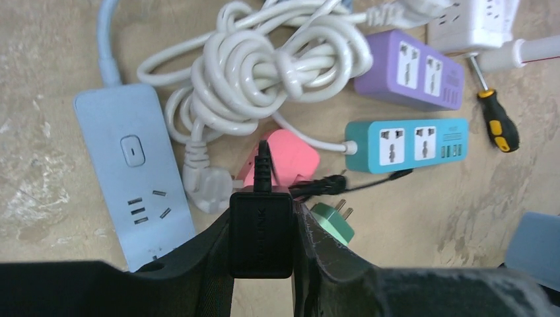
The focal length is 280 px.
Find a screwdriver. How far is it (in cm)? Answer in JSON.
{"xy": [500, 127], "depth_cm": 38.2}
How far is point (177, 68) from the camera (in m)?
0.199
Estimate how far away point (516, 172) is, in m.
0.458
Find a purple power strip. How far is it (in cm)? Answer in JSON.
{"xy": [415, 78], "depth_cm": 24.3}
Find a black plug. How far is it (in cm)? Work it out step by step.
Pixel: (261, 205)
Opposite edges: (230, 209), (293, 210)
Span in pixels = √((293 − 230)² + (210 − 209)²) = 63 px
Actual span ≈ 2.7 cm
Depth = focal length × actual span ÷ span in pixels = 280 × 2.7 ÷ 63 = 12.0 cm
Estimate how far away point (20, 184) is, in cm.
16.4
